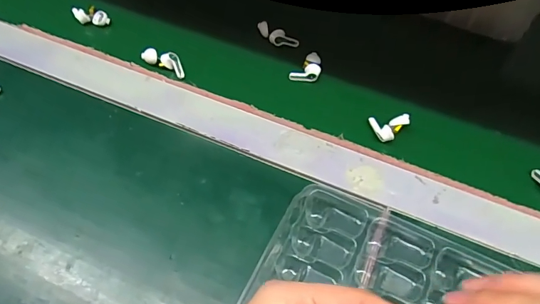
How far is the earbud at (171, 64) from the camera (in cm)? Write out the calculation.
Edge pixels: (159, 57), (185, 75)
Actual size: about 3.2 cm
Size in the image = sqrt((185 - 159)^2 + (75 - 57)^2) = 32 px
Focal length: about 400 px
Depth = focal length * actual size / size in the image = 400 * 3.2 / 32 = 40.0 cm
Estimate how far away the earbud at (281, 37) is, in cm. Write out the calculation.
Edge pixels: (272, 30), (296, 47)
Actual size: about 3.2 cm
Size in the image = sqrt((296 - 272)^2 + (47 - 30)^2) = 29 px
Depth = focal length * actual size / size in the image = 400 * 3.2 / 29 = 44.1 cm
